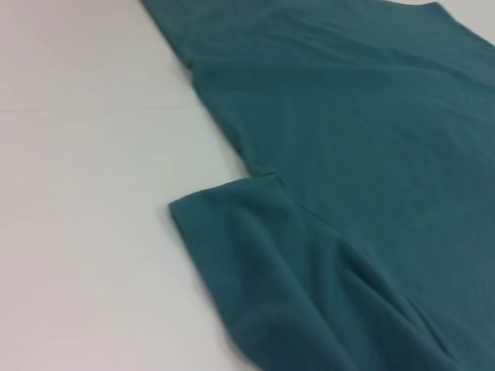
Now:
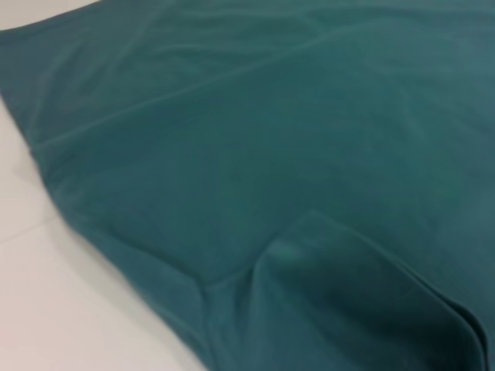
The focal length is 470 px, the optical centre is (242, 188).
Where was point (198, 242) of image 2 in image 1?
[303, 151]
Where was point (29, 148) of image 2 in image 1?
[180, 59]
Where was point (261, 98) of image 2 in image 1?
[349, 88]
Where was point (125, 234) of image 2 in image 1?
[253, 130]
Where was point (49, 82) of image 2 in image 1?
[192, 23]
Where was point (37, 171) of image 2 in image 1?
[185, 76]
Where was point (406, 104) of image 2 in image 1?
[451, 126]
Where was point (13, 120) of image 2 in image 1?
[164, 38]
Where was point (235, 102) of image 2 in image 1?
[331, 84]
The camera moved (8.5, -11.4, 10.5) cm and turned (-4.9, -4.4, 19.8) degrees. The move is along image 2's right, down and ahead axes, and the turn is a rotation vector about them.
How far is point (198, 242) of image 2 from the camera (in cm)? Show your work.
Match in image 1: (303, 151)
Lens distortion: small
Without the rotation = (303, 151) rotated by (4.9, 4.4, -19.8) degrees = (317, 85)
Disparity in y = 85 - 242 = -157 px
Pixels from centre = 85 - 188 = -103 px
Depth = (focal length * move down - pixels from centre * move ahead) / disparity = (470 * (-11.4) - (-103) * 10.5) / (-157) = (-5358 - (-1081.5)) / (-157) = -4276.5 / (-157) = 27.2 cm
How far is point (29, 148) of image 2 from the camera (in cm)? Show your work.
Match in image 1: (180, 59)
Lens distortion: small
Without the rotation = (180, 59) rotated by (4.9, 4.4, -19.8) degrees = (167, 40)
Disparity in x = 167 - 29 = 138 px
Pixels from centre = 167 - 242 = -75 px
Depth = (focal length * move right - pixels from centre * move ahead) / disparity = (470 * 8.5 - (-75) * 10.5) / 138 = (3995 - (-787.5)) / 138 = 4782.5 / 138 = 34.7 cm
